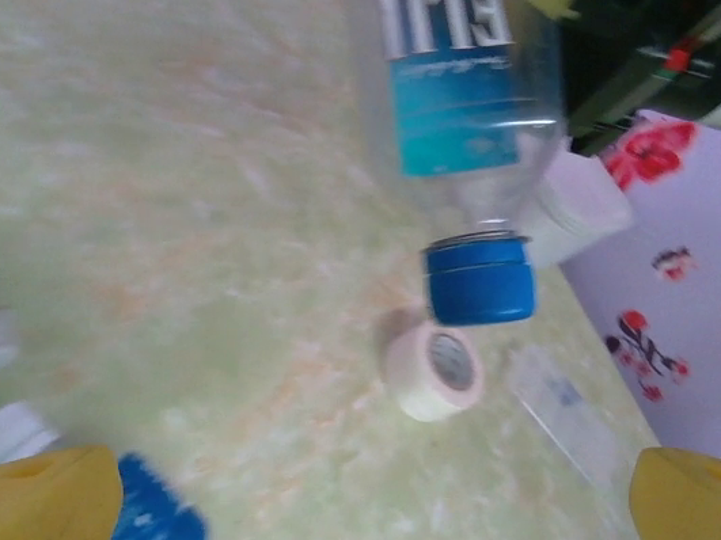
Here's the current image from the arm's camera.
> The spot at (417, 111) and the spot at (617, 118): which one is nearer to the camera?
The spot at (417, 111)
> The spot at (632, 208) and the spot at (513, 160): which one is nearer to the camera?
The spot at (513, 160)
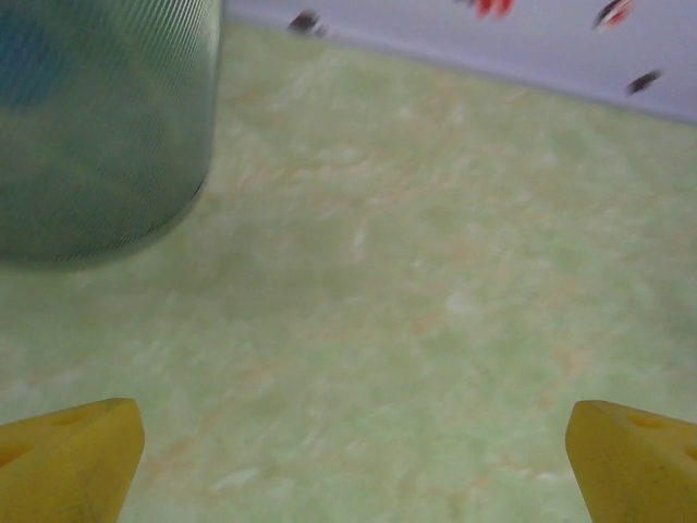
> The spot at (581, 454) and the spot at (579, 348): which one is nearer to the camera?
The spot at (581, 454)
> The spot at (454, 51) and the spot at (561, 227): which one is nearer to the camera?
The spot at (561, 227)
